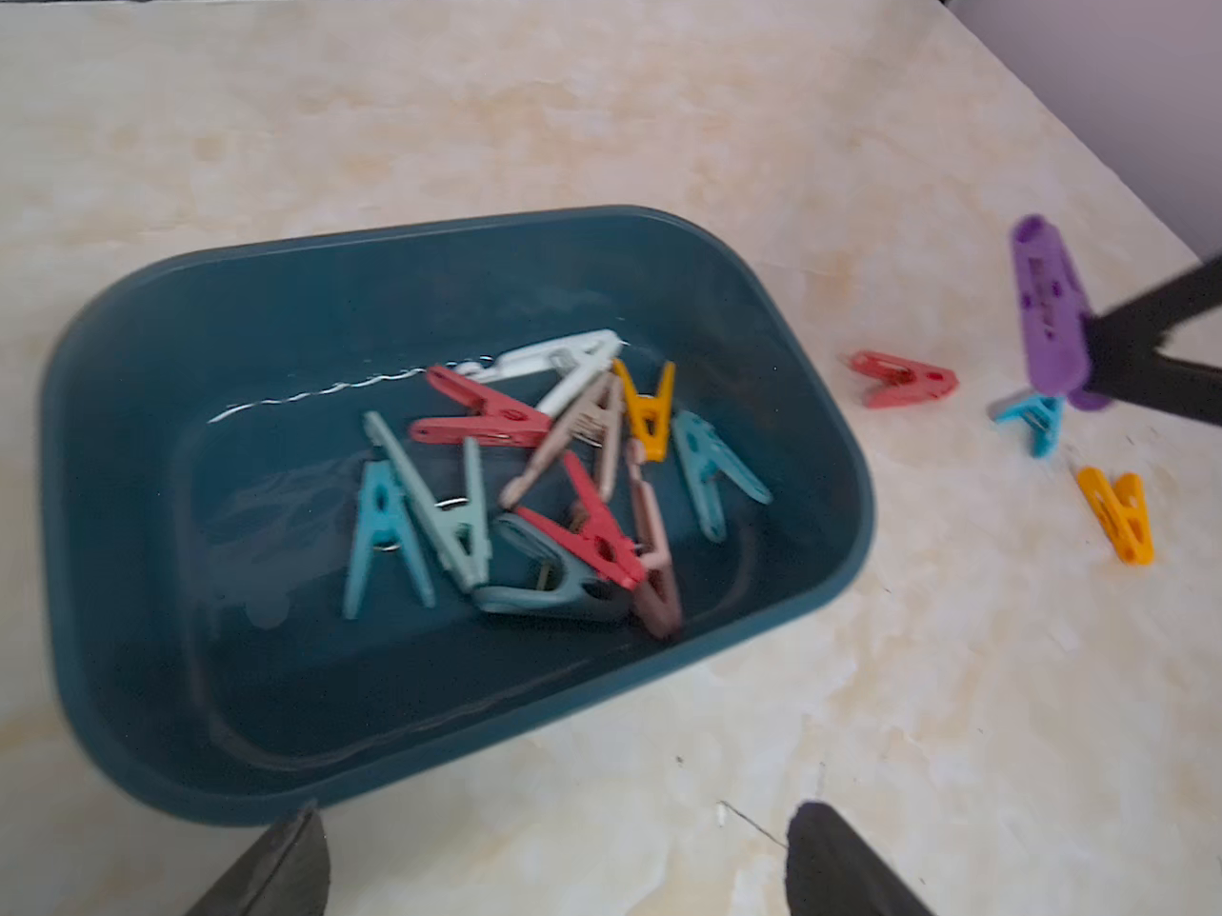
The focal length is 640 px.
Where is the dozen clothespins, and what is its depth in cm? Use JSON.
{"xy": [577, 474], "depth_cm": 24.2}
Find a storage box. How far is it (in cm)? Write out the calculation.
Location: (121, 533)
Opposite edges: (45, 606), (791, 333)
Apparent size = sqrt((791 - 45)^2 + (606 - 333)^2) = 794 px
Actual size: about 24.6 cm
Depth = focal length * actual size / apparent size = 640 * 24.6 / 794 = 19.8 cm
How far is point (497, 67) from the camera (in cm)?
39.5
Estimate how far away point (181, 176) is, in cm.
30.3
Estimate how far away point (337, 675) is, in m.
0.215
